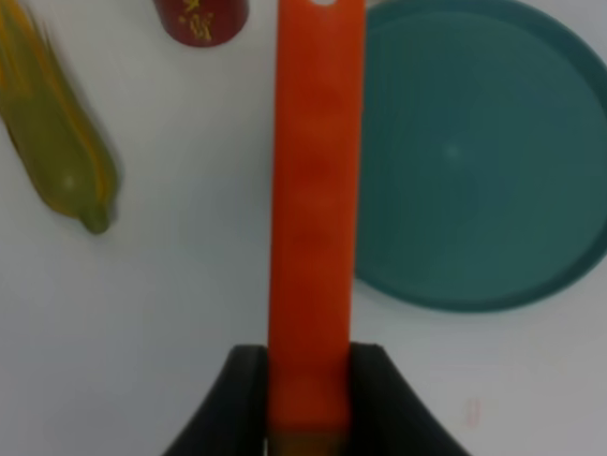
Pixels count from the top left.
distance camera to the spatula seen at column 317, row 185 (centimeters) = 10
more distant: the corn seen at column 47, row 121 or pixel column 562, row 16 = pixel column 562, row 16
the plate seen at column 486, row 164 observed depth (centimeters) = 42
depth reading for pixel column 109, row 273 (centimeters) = 40
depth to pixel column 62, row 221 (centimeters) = 41
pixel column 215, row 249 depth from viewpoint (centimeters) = 40
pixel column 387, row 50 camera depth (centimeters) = 44
